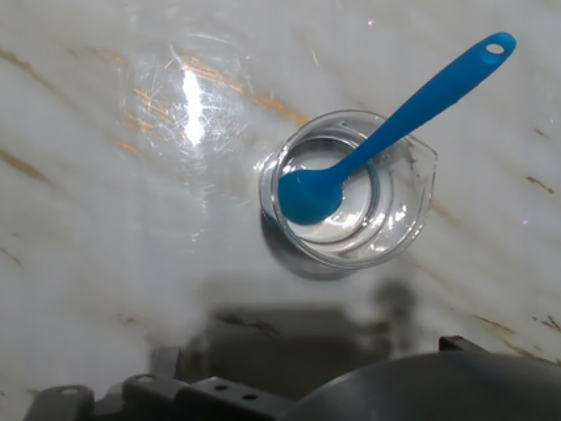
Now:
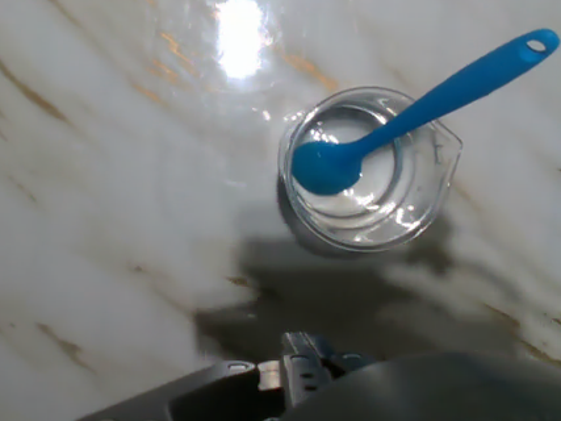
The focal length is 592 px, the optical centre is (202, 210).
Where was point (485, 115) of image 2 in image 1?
[449, 134]
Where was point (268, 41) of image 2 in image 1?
[237, 86]
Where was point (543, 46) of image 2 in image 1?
[501, 48]
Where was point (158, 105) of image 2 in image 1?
[137, 157]
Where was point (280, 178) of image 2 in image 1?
[264, 213]
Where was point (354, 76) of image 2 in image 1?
[321, 111]
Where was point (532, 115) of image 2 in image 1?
[492, 129]
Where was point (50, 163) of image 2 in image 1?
[34, 225]
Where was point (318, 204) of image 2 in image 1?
[304, 234]
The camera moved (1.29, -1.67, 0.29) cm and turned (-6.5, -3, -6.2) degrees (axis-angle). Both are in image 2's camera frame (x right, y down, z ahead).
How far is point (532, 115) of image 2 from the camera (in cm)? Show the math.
Match in image 1: (492, 129)
Lens distortion: small
Corrected for the turn = (492, 129) rotated by (6.5, 3, 6.2) degrees = (549, 91)
Shift in y = 91 - 115 = -24 px
Pixels from centre = 91 - 210 = -119 px
Depth = (focal length * move down - pixels from centre * move ahead) / shift = (592 * (-1.67) - (-119) * 0.29) / (-24) = (-988.64 - (-34.51)) / (-24) = -954.13 / (-24) = 39.8 cm
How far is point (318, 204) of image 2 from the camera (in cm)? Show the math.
Match in image 1: (304, 234)
Lens distortion: small
Corrected for the turn = (304, 234) rotated by (6.5, 3, 6.2) degrees = (337, 179)
Shift in y = 179 - 204 = -25 px
Pixels from centre = 179 - 210 = -31 px
Depth = (focal length * move down - pixels from centre * move ahead) / shift = (592 * (-1.67) - (-31) * 0.29) / (-25) = (-988.64 - (-8.99)) / (-25) = -979.65 / (-25) = 39.2 cm
